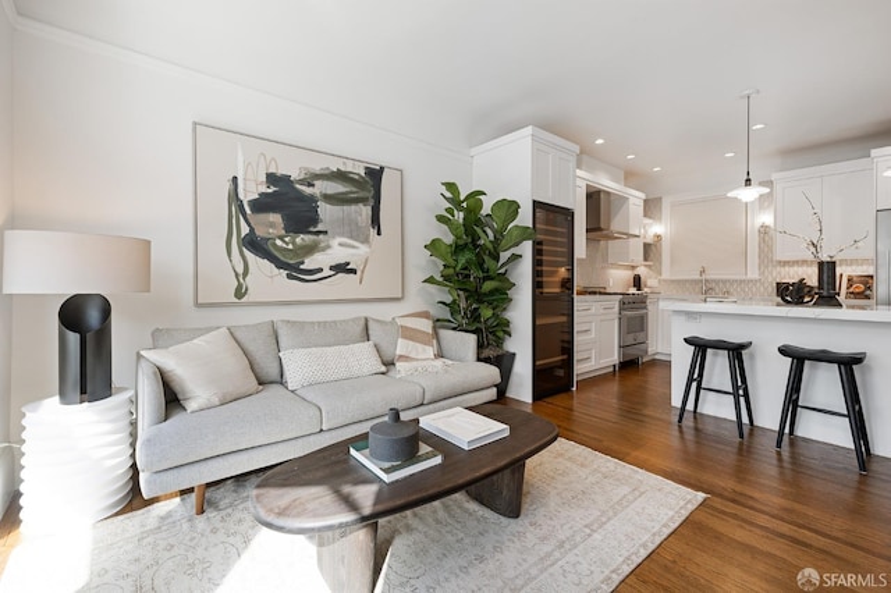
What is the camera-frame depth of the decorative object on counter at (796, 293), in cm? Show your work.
Edges: (776, 292), (816, 292)
True size parallel to the image plane ≈ 33.1 cm
Size in pixels = 816 - 776 = 40 px
Focal length ≈ 400 px
Distance from the camera = focal length × true size / size in pixels = 400 × 33.1 / 40 = 331.0 cm
